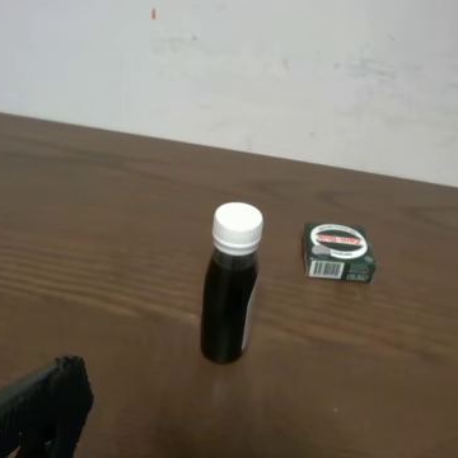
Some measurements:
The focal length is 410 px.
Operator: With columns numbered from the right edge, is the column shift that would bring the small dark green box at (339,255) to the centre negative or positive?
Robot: positive
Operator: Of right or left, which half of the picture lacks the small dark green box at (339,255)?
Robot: left
